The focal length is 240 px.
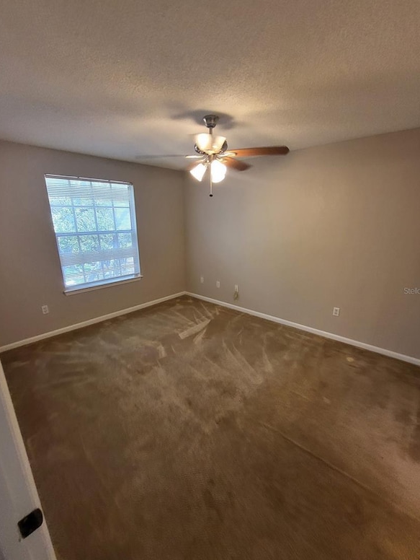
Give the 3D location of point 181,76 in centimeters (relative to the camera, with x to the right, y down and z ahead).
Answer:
(-16, -115, 141)

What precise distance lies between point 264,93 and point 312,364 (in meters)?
2.40

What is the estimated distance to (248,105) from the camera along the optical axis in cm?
177

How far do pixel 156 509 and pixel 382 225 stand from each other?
3053mm

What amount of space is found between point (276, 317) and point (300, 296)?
0.50m

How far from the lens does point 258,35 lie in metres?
1.12

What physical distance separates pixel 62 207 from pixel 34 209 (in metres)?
0.30

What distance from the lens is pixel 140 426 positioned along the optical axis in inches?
69.5

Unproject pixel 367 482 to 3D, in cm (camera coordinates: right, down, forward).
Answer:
(96, 123, 140)

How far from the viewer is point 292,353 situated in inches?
107

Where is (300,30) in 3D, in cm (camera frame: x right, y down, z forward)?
(39, -107, 109)

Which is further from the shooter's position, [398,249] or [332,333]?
[332,333]

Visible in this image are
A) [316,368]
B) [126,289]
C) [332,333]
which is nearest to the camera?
[316,368]

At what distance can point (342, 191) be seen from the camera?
2.72 metres

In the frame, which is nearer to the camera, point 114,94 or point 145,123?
point 114,94

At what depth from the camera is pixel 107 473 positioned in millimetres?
1441

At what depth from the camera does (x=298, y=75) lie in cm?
141

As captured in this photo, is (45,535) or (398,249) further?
(398,249)

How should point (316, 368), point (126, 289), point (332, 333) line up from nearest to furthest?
point (316, 368)
point (332, 333)
point (126, 289)

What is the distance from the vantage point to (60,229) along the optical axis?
3.02 m

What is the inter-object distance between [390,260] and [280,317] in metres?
1.49

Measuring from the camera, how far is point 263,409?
1927 millimetres

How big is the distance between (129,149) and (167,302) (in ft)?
7.89
